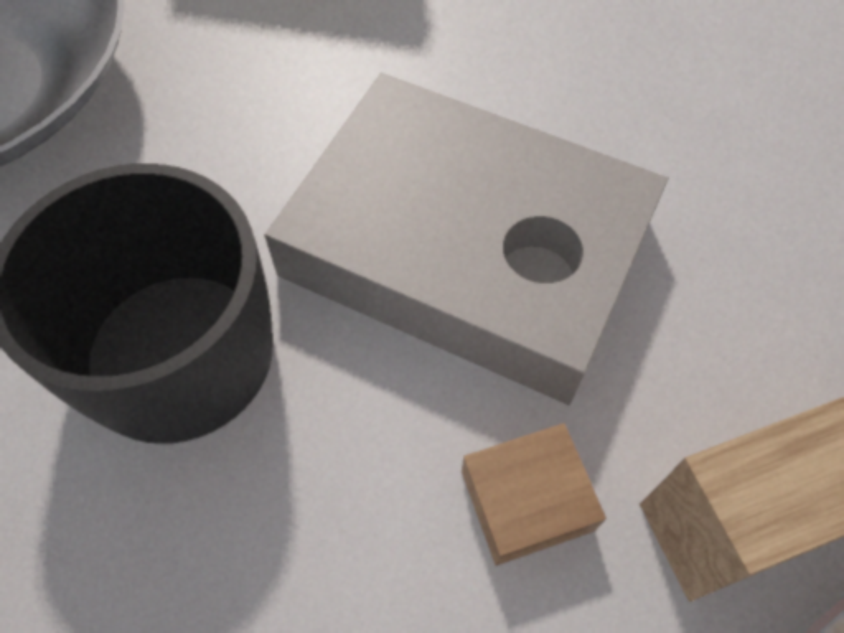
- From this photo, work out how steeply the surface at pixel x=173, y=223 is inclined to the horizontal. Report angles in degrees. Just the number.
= 86
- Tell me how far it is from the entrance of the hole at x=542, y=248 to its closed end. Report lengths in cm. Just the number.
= 2
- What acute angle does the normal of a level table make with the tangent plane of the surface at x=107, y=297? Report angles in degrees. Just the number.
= 9
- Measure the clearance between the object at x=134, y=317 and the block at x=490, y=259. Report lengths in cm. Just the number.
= 1
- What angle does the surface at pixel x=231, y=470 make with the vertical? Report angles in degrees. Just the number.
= 90
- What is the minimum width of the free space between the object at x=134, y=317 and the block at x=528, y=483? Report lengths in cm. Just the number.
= 8
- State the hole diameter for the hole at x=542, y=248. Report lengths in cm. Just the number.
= 3
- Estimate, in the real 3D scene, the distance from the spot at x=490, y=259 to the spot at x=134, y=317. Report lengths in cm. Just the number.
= 15
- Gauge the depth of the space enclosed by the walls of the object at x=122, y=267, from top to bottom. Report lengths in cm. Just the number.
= 6
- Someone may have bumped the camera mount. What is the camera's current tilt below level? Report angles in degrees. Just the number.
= 62
